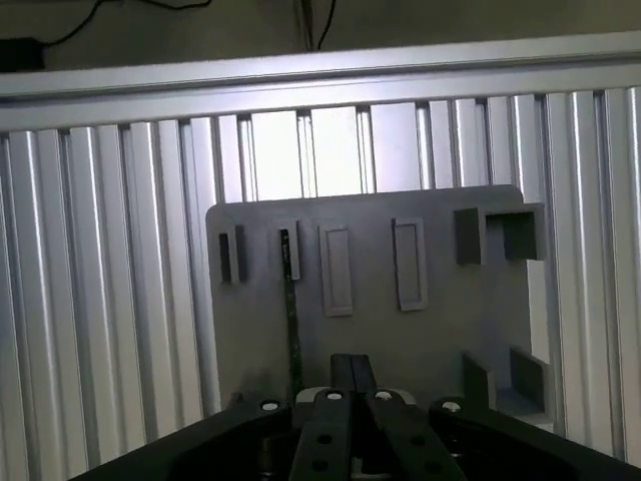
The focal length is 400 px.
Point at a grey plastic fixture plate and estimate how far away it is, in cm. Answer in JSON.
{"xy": [408, 283], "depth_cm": 24.9}
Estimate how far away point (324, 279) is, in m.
0.247
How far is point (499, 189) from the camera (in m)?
0.258
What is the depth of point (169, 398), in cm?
26.4
